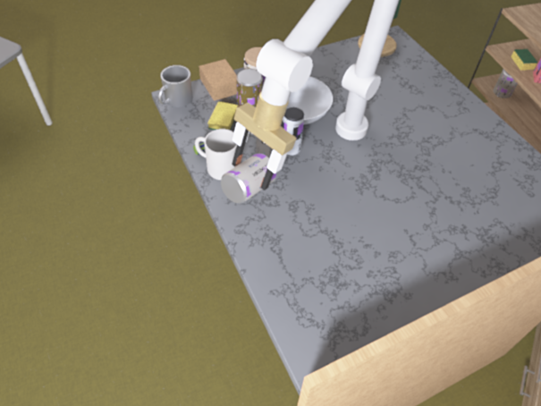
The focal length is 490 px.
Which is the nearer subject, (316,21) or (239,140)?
(316,21)

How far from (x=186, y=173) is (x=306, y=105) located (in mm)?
1047

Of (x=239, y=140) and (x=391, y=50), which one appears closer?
(x=239, y=140)

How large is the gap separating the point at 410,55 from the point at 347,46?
0.215 meters

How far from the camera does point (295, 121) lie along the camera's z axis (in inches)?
47.94

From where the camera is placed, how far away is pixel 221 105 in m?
1.398

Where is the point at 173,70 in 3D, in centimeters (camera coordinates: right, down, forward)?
(-28.5, -38.9, 141.4)

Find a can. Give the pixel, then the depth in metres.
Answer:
[245,179], 1.023 metres

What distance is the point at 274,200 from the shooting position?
1229 mm

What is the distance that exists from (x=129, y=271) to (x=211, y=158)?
997 millimetres

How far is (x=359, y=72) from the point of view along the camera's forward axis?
1209mm

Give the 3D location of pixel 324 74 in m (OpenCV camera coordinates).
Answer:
(0.172, -0.410, 1.538)

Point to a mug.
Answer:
[219, 145]

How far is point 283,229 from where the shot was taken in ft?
3.863

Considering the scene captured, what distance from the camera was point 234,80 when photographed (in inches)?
56.34

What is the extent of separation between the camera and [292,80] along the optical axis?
0.841 metres

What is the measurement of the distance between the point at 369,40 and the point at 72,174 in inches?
66.08

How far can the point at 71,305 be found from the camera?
1.927m
